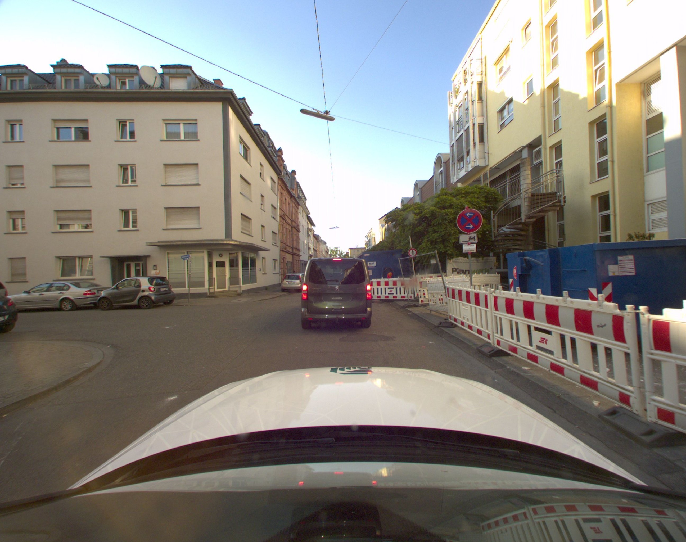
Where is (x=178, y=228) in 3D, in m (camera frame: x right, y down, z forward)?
(-10.54, -2.52, 16.00)

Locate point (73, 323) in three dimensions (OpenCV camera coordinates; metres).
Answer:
(-9.34, 1.83, 8.75)

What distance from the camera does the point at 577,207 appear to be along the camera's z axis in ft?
35.1

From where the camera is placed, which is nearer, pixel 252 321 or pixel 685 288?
pixel 685 288

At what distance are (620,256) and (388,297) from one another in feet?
29.2

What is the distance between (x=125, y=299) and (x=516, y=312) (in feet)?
50.3

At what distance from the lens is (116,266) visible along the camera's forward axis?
15871mm

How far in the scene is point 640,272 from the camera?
3823 millimetres

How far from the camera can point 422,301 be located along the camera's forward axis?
10.3 metres

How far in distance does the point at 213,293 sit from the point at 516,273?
53.2 feet

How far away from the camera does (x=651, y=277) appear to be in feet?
12.5

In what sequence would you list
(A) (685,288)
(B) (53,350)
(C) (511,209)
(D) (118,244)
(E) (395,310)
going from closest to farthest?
(A) (685,288) < (B) (53,350) < (E) (395,310) < (C) (511,209) < (D) (118,244)

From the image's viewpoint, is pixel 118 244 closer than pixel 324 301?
No

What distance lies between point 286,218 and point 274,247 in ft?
18.7

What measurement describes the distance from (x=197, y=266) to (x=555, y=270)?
57.1 feet

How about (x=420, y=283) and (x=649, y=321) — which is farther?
(x=420, y=283)

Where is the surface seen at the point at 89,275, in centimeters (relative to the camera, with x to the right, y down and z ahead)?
(-1610, 38, 1602)

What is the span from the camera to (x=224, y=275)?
57.0 feet

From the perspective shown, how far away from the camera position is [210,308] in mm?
11783

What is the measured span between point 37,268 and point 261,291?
1298 centimetres

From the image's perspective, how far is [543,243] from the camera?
13498 mm

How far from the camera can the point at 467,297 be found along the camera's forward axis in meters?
5.40

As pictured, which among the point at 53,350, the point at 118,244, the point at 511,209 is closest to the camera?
the point at 53,350
